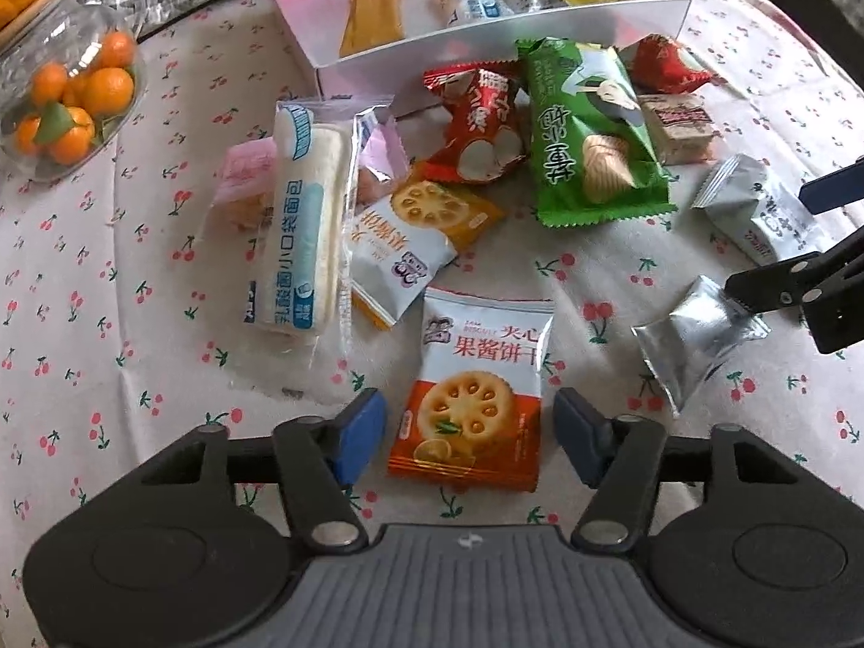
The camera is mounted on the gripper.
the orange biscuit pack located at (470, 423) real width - 4 cm
